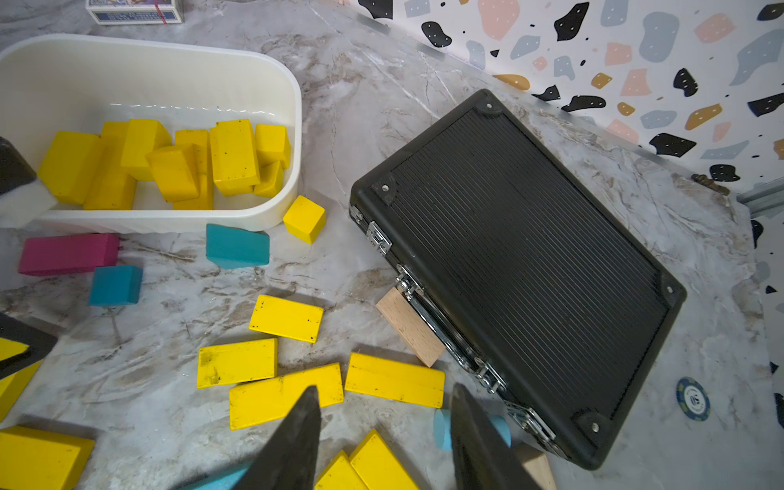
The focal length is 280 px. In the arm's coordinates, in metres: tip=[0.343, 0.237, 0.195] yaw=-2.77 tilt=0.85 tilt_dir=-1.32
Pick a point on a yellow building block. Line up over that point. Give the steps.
Yellow building block: pixel (382, 378)
Where the gripper would land: (361, 375)
Error right in the picture ~ 0.019 m
Error up in the picture ~ -0.003 m
Picture right, in the arm's axes = (cos(yaw), sin(yaw)) = (cos(-2.77), sin(-2.77)) = (-0.932, -0.363)
Picture up, in the arm's axes = (-sin(yaw), cos(yaw)) = (0.363, -0.932)
Move = error right * picture right + error up * picture up = 0.019 * (-0.932, -0.363) + (-0.003) * (0.363, -0.932) = (-0.019, -0.004) m
New position = tip + move = (0.343, 0.237) + (-0.019, -0.004) = (0.324, 0.233) m
Length of the move = sqrt((-0.019)**2 + (-0.004)**2) = 0.019 m
Lined up already (within 0.02 m)? 0.019 < 0.02, so yes
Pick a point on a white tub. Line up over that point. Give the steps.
White tub: pixel (74, 82)
Where the gripper would land: (361, 375)
Error right in the picture ~ -0.284 m
Error up in the picture ~ 0.237 m
Picture right, in the arm's axes = (cos(yaw), sin(yaw)) = (cos(-2.77), sin(-2.77)) = (-0.932, -0.363)
Picture up, in the arm's axes = (-sin(yaw), cos(yaw)) = (0.363, -0.932)
Move = error right * picture right + error up * picture up = -0.284 * (-0.932, -0.363) + 0.237 * (0.363, -0.932) = (0.351, -0.118) m
New position = tip + move = (0.343, 0.237) + (0.351, -0.118) = (0.694, 0.119) m
Length of the move = sqrt(0.351**2 + (-0.118)**2) = 0.370 m
Lined up already (within 0.02 m)? 0.370 >= 0.02, so no
